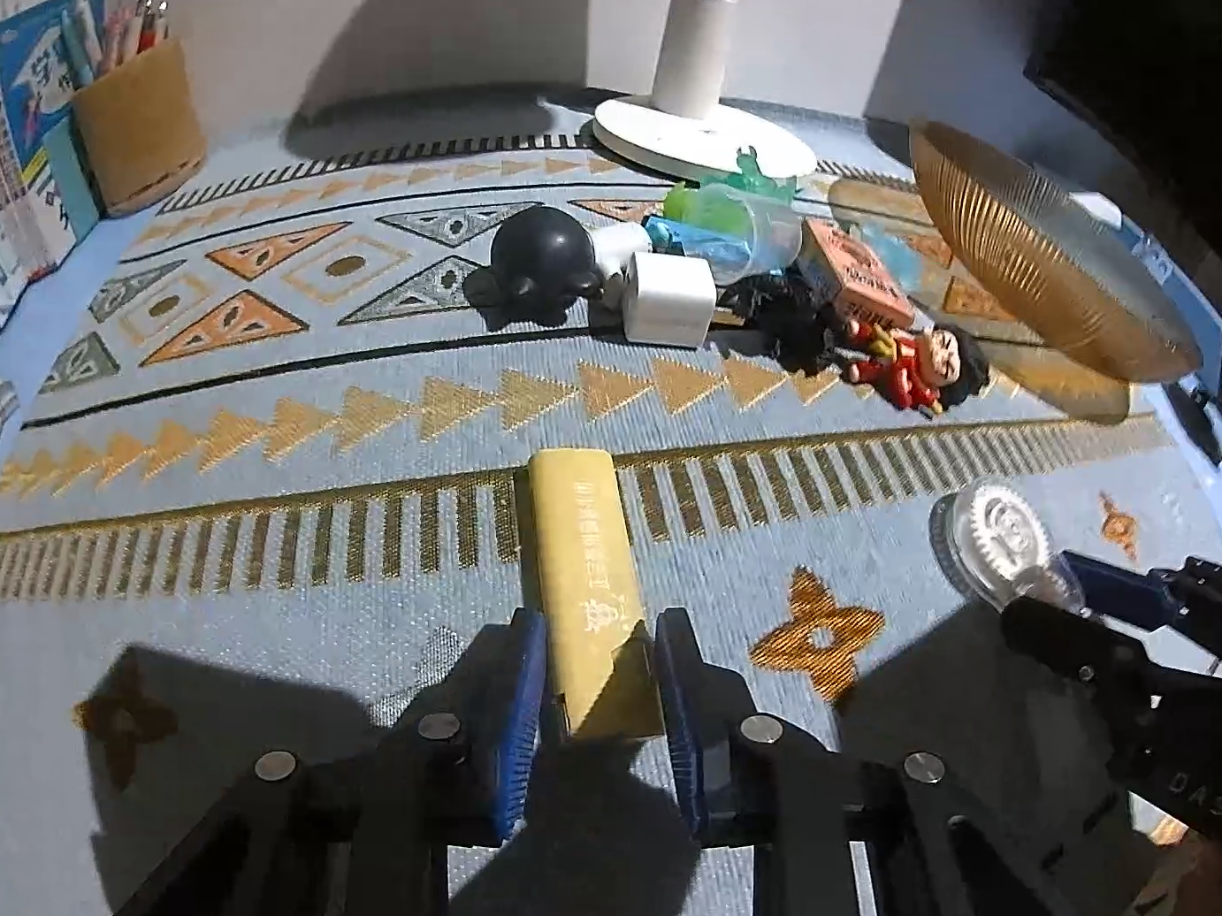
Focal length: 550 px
Suppose a half-photo thumbnail must exclude the dispenser. Which half, left or right, should it show?

left

If the camera had to face away from the dispenser, which way would it rotate, left or right?

left

